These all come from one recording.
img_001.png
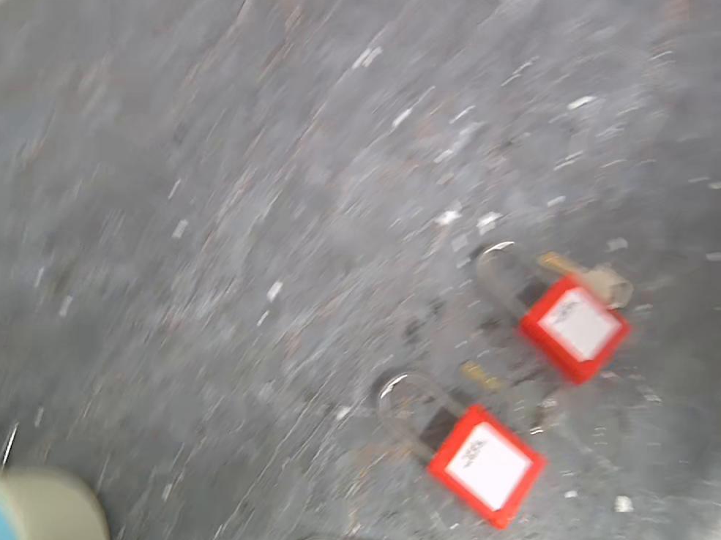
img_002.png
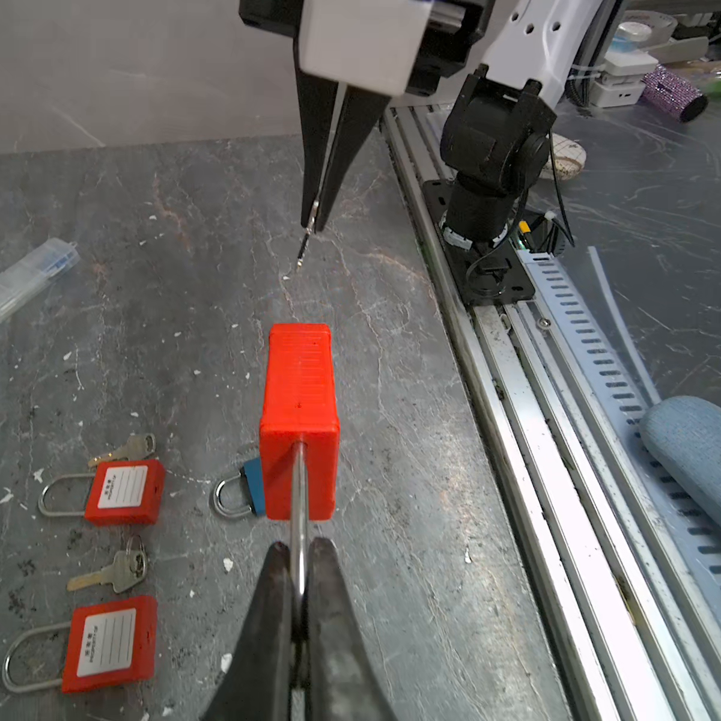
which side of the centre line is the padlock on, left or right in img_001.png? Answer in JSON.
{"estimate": "right"}

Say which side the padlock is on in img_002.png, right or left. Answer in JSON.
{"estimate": "left"}

